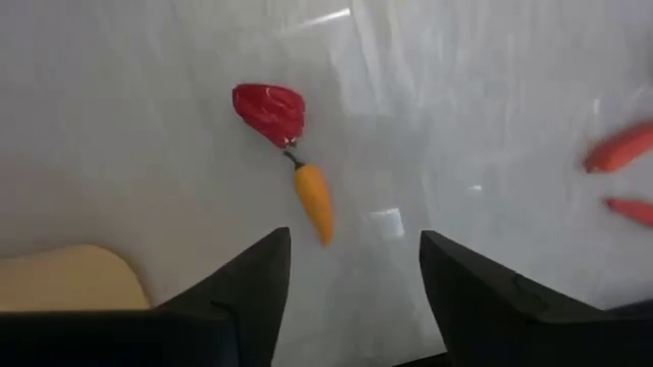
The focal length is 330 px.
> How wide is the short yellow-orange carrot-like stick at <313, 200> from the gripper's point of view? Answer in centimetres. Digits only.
1.7
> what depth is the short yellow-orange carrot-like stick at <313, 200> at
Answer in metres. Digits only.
0.190
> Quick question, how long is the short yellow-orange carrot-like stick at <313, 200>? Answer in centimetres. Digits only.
5.1
